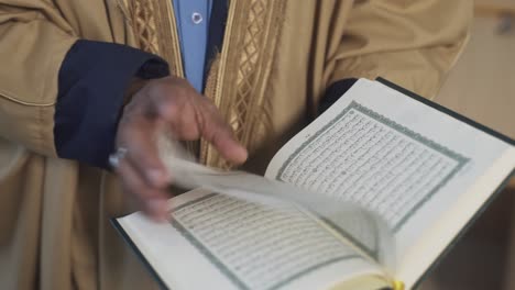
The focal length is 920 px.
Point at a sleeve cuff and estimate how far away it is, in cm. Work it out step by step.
Location: (96, 97)
Opposite edges: (67, 158), (121, 45)
Apparent size = √((121 − 67)² + (158 − 45)²) = 125 px
Real size ≈ 10.5 cm
Depth = focal length × real size ÷ apparent size = 920 × 10.5 ÷ 125 = 77.3 cm
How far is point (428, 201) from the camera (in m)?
0.695
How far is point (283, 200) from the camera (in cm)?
67.7
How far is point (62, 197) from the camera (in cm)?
84.6
